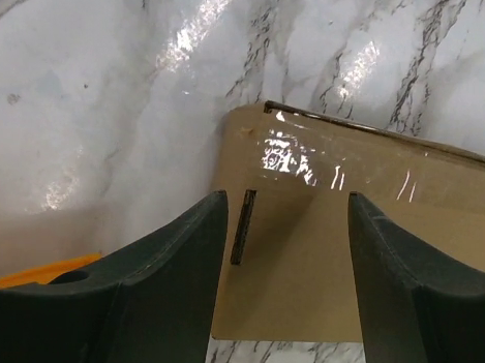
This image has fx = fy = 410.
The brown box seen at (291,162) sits 19 mm from the gripper's fingertips.
